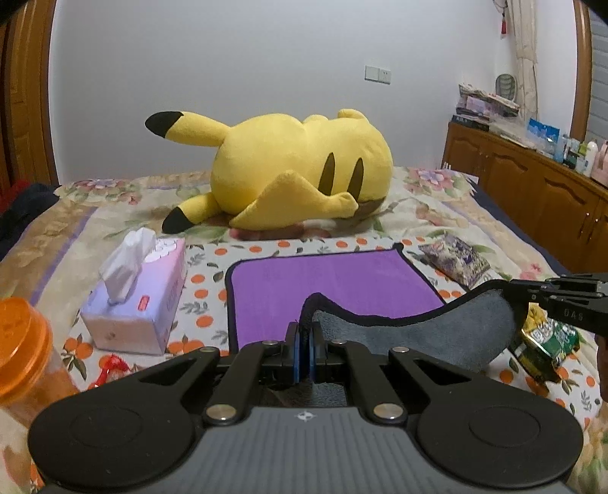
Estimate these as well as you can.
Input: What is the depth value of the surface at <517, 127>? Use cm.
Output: About 119.3 cm.
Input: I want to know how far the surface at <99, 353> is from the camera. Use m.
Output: About 0.244 m.
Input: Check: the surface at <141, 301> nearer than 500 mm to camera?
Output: Yes.
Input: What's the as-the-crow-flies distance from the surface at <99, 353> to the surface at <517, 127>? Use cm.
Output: About 199.7 cm.
